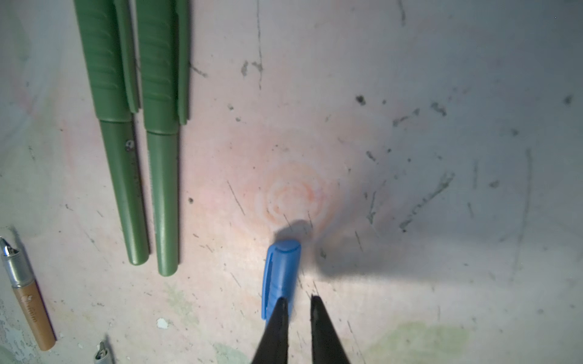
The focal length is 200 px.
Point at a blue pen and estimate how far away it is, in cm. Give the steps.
Location: (282, 262)
Endpoints: (263, 278), (295, 283)
Apparent size = √((295 - 263)² + (283 - 278)²) = 32 px
True size ≈ 1.7 cm
Depth = focal length × true size / apparent size = 200 × 1.7 / 32 = 10.6 cm
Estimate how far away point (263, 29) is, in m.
0.077
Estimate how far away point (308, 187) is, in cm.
9.2
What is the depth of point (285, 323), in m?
0.078
